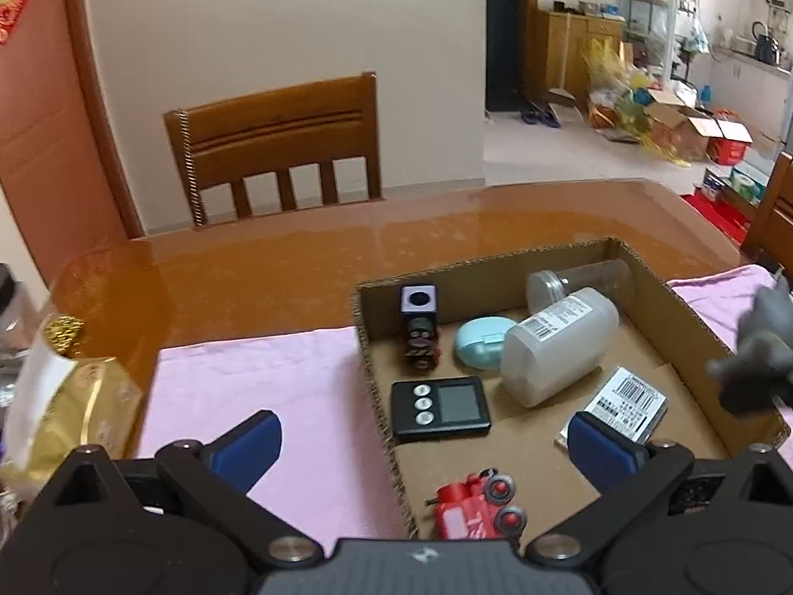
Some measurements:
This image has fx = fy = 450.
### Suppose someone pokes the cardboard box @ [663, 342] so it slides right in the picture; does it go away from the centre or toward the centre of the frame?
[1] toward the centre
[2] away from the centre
2

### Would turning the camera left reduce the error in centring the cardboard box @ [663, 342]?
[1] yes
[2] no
2

